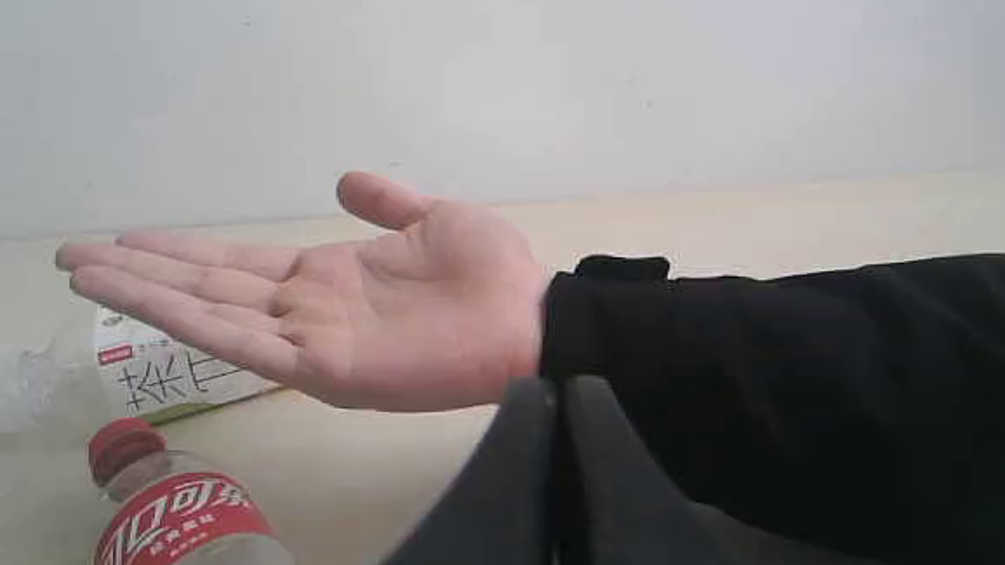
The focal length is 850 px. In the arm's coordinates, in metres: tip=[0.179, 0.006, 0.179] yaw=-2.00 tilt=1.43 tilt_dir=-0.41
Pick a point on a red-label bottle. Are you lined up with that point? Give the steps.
Red-label bottle: pixel (183, 558)
Going straight down, the gripper lands: below the picture
Gap right in the picture ≈ -0.146 m
Gap up in the picture ≈ 0.122 m
Picture right, in the arm's axes = (cos(yaw), sin(yaw)) = (cos(-2.00), sin(-2.00)) = (-0.416, -0.909)
Picture up, in the arm's axes = (-sin(yaw), cos(yaw)) = (0.909, -0.416)
Move = gap right × picture right + gap up × picture up = -0.146 × (-0.416, -0.909) + 0.122 × (0.909, -0.416) = (0.172, 0.082) m
Target = tip + move = (0.179, 0.006) + (0.172, 0.082) = (0.351, 0.088) m
Length of the move = √(0.172² + 0.082²) = 0.191 m
Lined up (within 0.02 m)? 0.191 ≥ 0.02, so no
